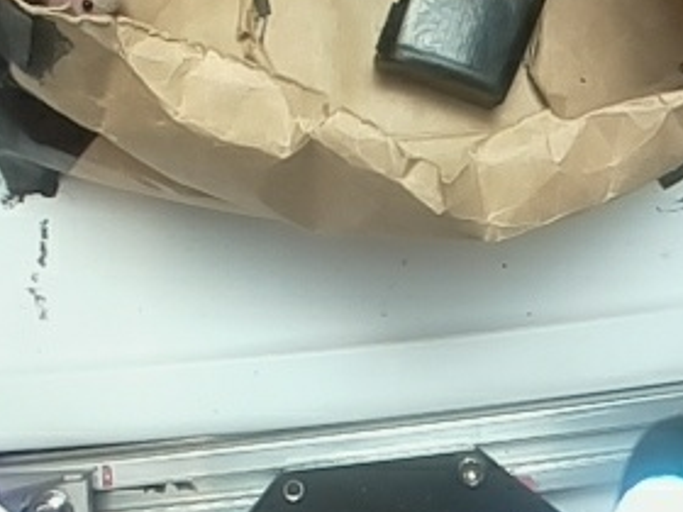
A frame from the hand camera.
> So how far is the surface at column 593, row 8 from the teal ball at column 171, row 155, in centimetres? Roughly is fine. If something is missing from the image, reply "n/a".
n/a
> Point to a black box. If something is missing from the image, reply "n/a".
column 464, row 30
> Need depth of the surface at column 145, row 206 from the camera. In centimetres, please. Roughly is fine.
29 centimetres
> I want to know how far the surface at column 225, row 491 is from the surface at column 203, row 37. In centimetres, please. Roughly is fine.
16 centimetres
